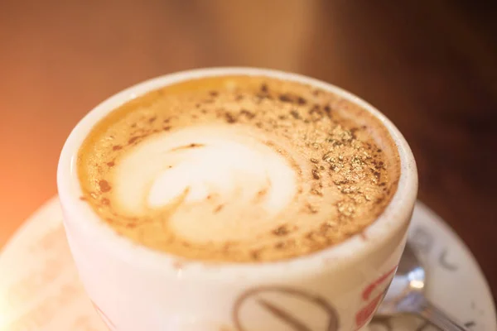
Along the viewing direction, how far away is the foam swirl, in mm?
200 mm

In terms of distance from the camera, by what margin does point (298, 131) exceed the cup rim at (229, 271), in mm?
53 mm

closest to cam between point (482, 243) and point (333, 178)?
point (333, 178)

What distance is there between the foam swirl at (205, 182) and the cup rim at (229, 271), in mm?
37 mm

